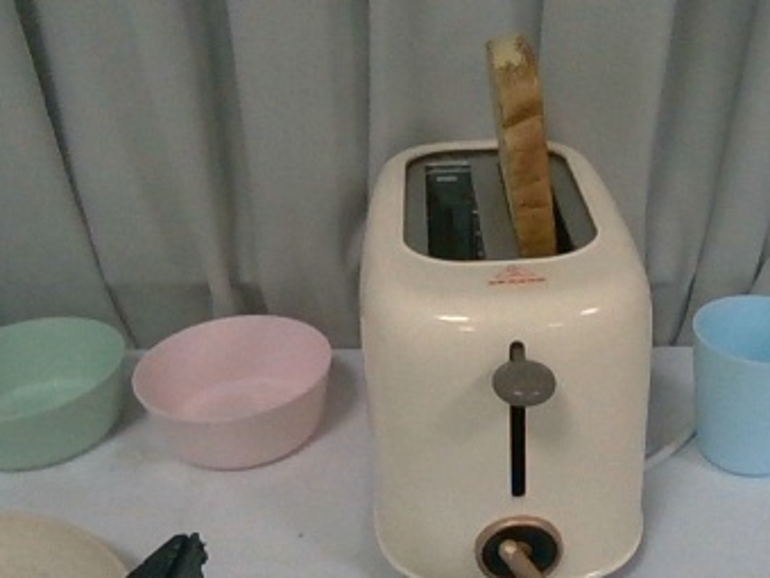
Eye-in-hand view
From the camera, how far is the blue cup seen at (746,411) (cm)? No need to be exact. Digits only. 49
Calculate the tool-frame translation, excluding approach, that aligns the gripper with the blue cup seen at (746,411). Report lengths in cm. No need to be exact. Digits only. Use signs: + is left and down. -15, 21
